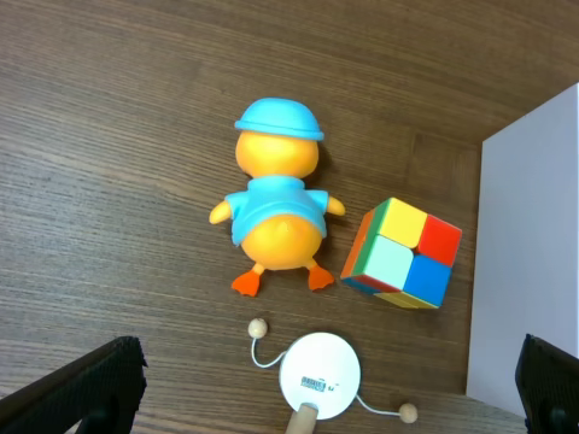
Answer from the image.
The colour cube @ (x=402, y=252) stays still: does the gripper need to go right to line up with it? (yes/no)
yes
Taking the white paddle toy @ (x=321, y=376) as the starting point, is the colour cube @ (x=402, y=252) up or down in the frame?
up
